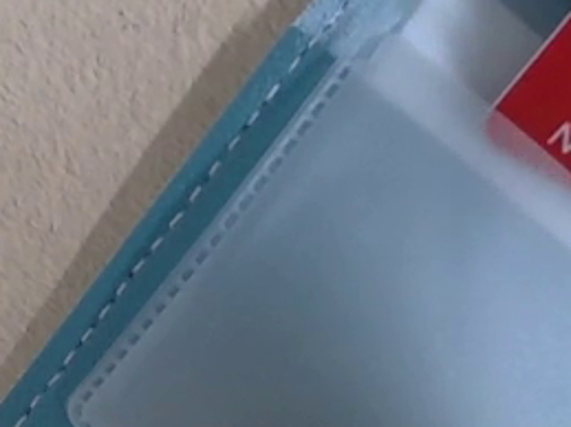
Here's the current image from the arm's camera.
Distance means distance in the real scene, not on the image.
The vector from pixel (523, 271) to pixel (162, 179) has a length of 0.038 m.
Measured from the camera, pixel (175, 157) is 0.087 m away.
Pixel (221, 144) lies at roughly 0.086 m from the camera.
